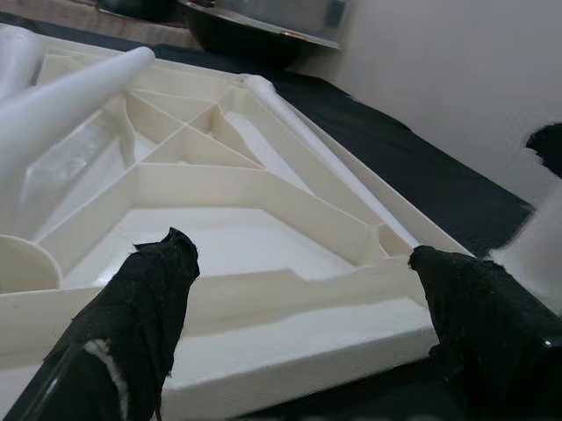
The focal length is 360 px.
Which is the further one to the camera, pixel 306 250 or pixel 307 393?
pixel 306 250

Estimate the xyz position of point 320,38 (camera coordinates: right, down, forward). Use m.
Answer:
(0.086, -0.427, 0.876)

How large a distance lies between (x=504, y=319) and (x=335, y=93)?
828mm

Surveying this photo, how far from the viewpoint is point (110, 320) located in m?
0.060

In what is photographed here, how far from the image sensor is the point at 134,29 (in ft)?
3.191

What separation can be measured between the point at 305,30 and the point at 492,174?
0.545 m

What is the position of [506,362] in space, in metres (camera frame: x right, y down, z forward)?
(0.040, 0.028, 0.065)

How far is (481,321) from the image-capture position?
72 mm

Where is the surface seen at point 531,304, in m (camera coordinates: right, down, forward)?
(0.046, 0.017, 0.066)

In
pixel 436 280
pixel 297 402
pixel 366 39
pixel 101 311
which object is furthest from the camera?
pixel 366 39

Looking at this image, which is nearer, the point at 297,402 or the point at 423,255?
the point at 423,255

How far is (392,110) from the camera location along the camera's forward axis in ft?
2.644

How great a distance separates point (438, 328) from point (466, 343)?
13mm

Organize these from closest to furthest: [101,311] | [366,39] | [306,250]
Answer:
[101,311]
[306,250]
[366,39]

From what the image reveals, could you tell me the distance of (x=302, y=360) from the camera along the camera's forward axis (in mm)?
138

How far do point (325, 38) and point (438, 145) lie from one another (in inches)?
15.85

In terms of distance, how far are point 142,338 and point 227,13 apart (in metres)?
0.927

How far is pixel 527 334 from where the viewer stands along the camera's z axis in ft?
0.201

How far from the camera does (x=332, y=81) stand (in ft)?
3.063

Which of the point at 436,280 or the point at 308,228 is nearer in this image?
the point at 436,280

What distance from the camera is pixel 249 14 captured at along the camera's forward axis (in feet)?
2.675

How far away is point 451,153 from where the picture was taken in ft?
2.276

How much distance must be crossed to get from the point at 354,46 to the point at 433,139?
1.087 ft
